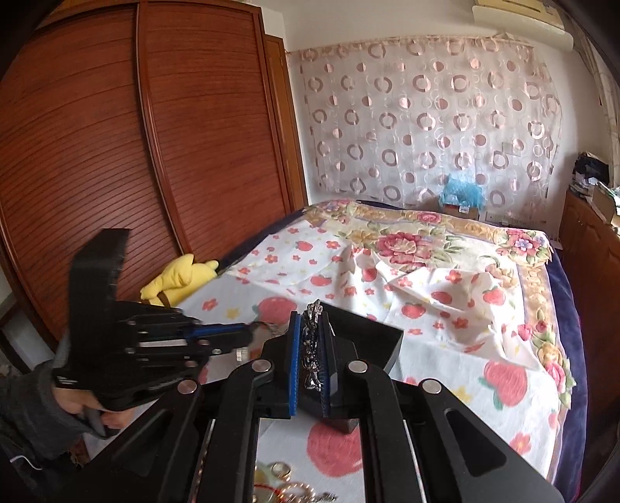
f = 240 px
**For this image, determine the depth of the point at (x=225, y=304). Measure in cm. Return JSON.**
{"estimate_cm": 43.4}

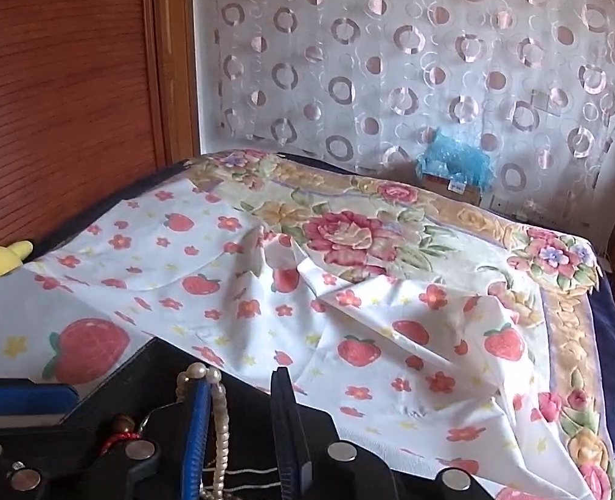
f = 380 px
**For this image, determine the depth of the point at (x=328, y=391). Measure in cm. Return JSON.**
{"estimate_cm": 56.2}

